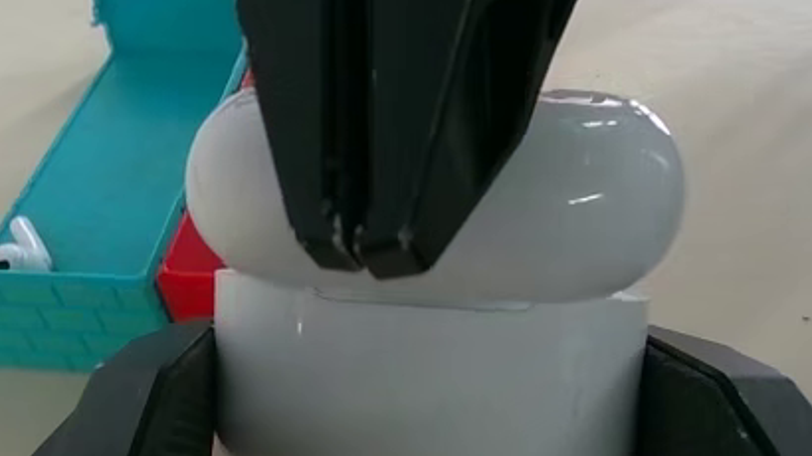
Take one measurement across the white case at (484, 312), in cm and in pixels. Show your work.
True size: about 5.0 cm
Edge pixels: (214, 312), (646, 312)
Size in pixels = 646 - 214 = 432 px
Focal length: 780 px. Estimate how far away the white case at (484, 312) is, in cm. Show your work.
Distance = focal length * true size / size in pixels = 780 * 5.0 / 432 = 9.0 cm
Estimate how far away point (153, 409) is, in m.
0.074
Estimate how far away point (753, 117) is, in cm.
32.1
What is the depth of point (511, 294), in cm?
8.2
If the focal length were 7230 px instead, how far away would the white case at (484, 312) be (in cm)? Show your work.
Distance = focal length * true size / size in pixels = 7230 * 5.0 / 432 = 83.7 cm
